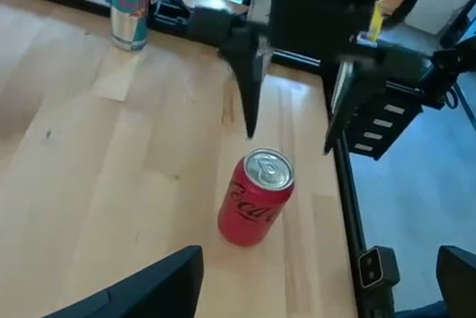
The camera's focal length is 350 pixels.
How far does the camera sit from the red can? 344 millimeters.
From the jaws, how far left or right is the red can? 34 millimeters left.
